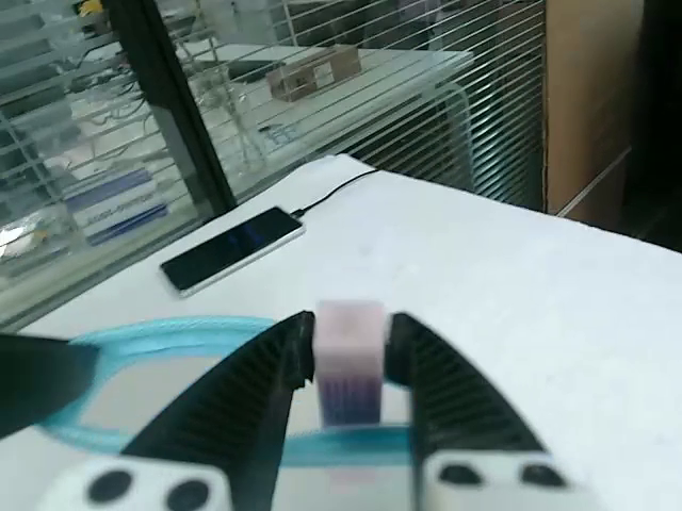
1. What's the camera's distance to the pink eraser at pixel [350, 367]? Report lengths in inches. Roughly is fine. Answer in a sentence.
The photo places the pink eraser at pixel [350, 367] at a depth of 5 inches.
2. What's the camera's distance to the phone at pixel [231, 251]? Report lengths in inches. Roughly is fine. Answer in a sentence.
The photo places the phone at pixel [231, 251] at a depth of 22 inches.
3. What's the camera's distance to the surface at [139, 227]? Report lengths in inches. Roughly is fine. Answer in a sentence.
The photo places the surface at [139, 227] at a depth of 27 inches.
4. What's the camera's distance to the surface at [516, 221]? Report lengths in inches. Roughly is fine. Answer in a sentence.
The photo places the surface at [516, 221] at a depth of 20 inches.
